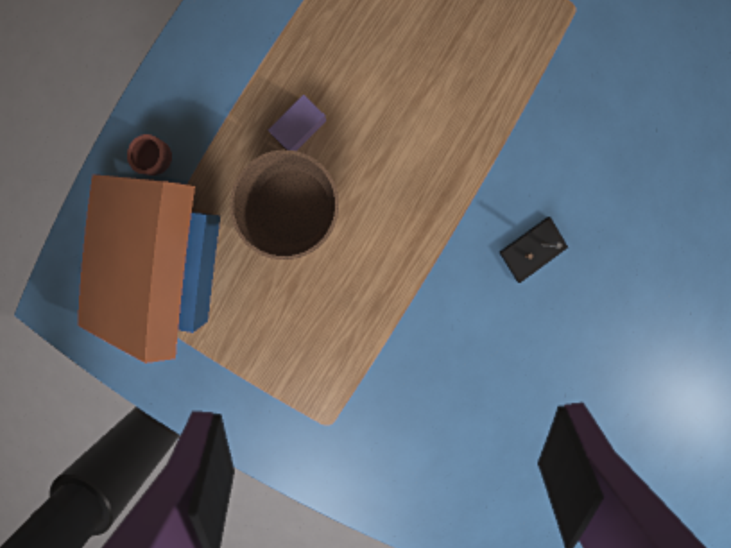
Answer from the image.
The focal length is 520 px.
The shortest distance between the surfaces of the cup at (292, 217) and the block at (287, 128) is 0.007 meters.
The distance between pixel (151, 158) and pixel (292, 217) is 0.165 meters.
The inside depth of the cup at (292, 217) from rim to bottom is 0.071 meters.
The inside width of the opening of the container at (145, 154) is 0.032 meters.
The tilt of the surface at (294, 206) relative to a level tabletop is 0°.
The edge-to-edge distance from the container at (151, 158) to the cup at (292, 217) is 0.091 meters.
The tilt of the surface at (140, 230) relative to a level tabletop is 32°.
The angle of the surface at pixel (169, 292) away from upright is 32°.
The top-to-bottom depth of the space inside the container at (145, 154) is 0.028 meters.
